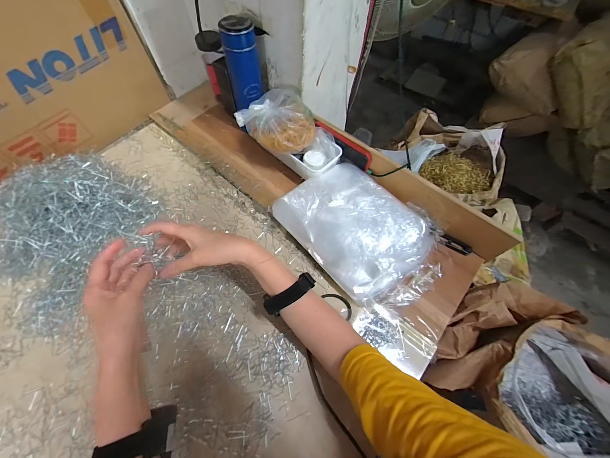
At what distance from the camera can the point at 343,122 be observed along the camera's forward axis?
31.21 inches

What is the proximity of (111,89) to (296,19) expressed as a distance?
0.423 metres

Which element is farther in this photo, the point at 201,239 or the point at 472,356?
the point at 472,356

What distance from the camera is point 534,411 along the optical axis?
1.605ft

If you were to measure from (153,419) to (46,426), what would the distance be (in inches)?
7.72

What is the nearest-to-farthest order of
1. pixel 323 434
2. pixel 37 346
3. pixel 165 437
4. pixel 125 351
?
pixel 125 351
pixel 165 437
pixel 323 434
pixel 37 346

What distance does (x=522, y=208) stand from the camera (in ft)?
2.101

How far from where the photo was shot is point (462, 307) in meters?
0.477

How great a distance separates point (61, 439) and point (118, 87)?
63.7cm

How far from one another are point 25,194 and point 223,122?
401mm

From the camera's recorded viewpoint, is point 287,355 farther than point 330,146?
No

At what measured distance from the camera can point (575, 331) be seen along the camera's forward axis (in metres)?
0.475

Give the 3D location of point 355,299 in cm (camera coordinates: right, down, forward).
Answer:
(8.5, 11.9, 43.4)

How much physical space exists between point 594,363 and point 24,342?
3.317ft

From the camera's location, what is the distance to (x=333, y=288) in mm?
464

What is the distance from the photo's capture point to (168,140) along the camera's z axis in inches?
24.37

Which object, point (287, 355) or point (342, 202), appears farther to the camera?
point (342, 202)

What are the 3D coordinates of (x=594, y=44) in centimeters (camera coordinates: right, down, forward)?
(108.5, -69.3, 96.6)

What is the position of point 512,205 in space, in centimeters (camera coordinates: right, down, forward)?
(50.6, -5.6, 62.6)

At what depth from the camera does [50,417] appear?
368mm

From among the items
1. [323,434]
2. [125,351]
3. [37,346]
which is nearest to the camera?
[125,351]

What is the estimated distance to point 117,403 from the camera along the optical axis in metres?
0.271

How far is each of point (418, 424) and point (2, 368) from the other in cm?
59.1
